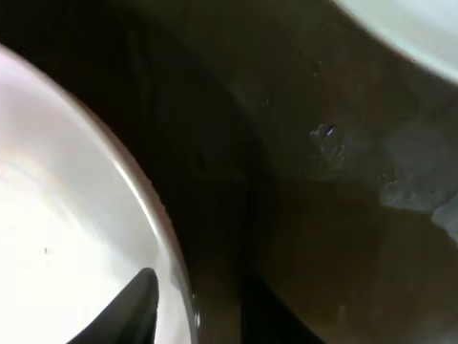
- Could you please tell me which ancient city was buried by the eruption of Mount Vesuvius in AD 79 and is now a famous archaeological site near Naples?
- That city was Pompeii.
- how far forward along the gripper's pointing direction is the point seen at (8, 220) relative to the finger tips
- 3.2 centimetres.
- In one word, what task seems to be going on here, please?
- Dishwashing
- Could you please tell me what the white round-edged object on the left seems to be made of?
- It seems to be made of a smooth, glossy material such as ceramic or plastic.
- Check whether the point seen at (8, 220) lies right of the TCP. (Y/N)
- N
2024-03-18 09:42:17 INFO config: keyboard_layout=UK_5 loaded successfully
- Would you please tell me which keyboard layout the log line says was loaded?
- The keyboard layout that was loaded is UK_5.
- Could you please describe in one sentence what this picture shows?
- It is a blurry close-up of a dark, shiny, wet-looking surface with parts of two pale, curved-edged objects, one at the left and one at the top right, and dark gripper tips at the bottom.
